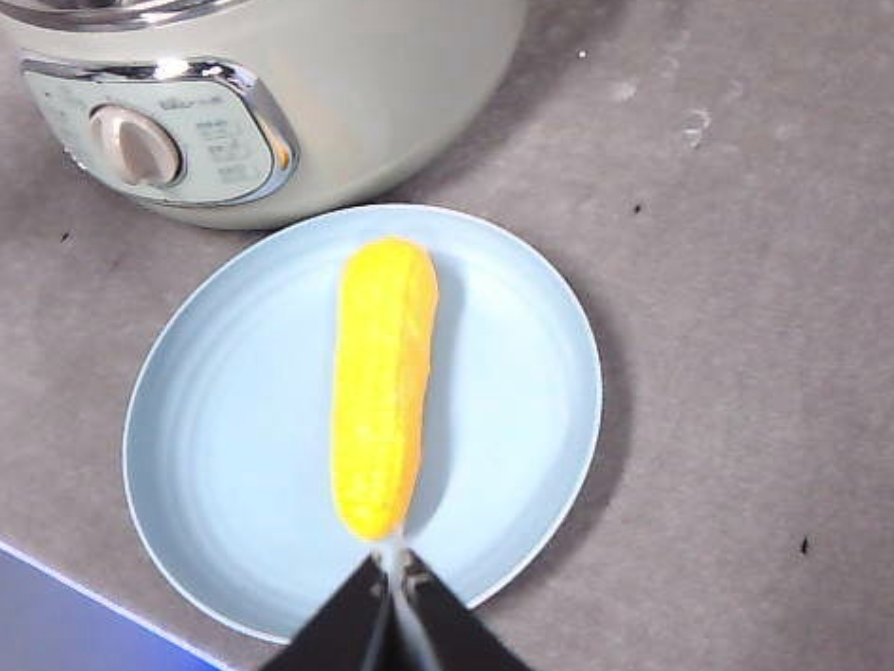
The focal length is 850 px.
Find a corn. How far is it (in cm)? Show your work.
Position in the image: (389, 283)
Endpoints: (368, 539), (393, 237)
Size in the image = √((393 − 368)² + (539 − 237)²) = 303 px
Actual size ≈ 13.1 cm
Depth = focal length × actual size ÷ size in the image = 850 × 13.1 ÷ 303 = 36.7 cm
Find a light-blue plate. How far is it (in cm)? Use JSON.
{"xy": [224, 444], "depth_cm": 38.0}
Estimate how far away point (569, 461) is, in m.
0.33
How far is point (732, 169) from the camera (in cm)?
38.8
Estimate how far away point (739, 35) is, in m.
0.42
